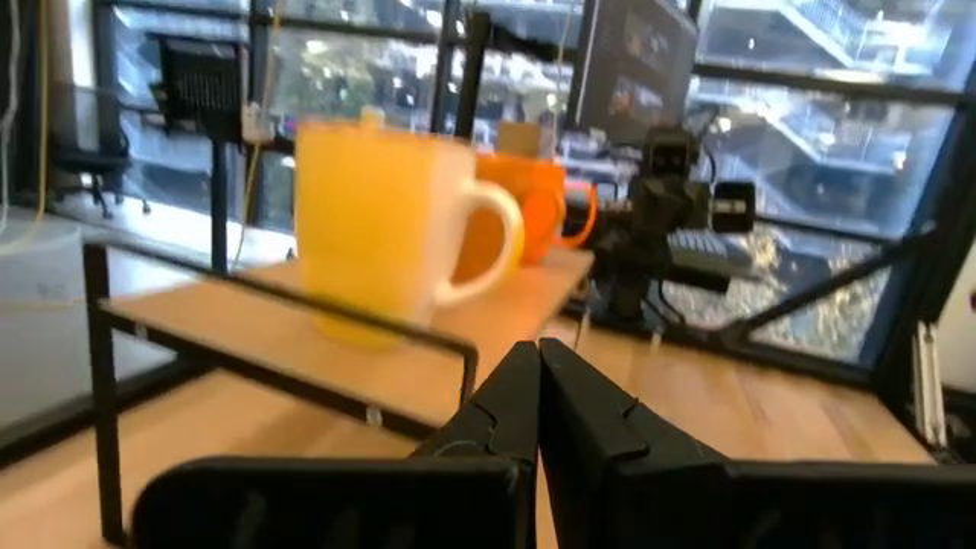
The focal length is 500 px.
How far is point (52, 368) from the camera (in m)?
1.69
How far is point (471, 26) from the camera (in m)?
1.32
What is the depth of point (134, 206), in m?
3.59
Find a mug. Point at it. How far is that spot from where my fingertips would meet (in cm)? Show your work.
Where the fingertips would meet: pixel (538, 366), depth ≈ 11.0 cm
Mug: pixel (391, 192), depth ≈ 20.9 cm
Forward = object depth − fingertip depth = 20.9 − 11.0 = 9.9 cm
Right of the fingertips ≈ -5.3 cm
Down from the fingertips ≈ -5.6 cm
Total distance = √(forward² + right² + down²) = √(9.9² + (-5.3)² + (-5.6)²) = 12.5 cm
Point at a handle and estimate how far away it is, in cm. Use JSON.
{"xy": [485, 195], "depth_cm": 23.0}
